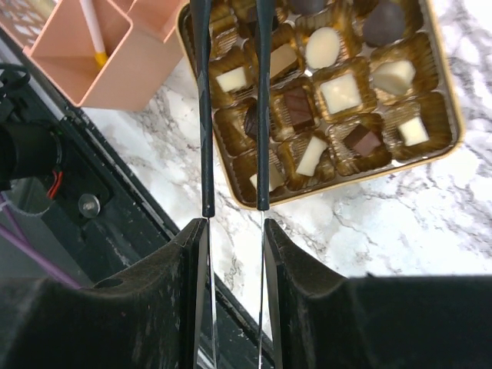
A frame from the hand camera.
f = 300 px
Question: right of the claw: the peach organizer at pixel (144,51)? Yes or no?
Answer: no

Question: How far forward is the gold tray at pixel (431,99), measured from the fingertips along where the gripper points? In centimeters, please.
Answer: Around 11.0 centimeters forward.

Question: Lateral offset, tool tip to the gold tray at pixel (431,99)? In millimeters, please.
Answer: Roughly 142 millimeters right.

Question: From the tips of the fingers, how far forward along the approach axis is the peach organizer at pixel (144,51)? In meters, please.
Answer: Roughly 0.171 meters ahead of the tips.

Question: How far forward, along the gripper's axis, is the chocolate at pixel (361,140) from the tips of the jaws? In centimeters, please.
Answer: Roughly 10.2 centimeters.

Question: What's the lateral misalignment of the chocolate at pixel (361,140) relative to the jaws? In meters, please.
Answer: Around 0.097 meters right.

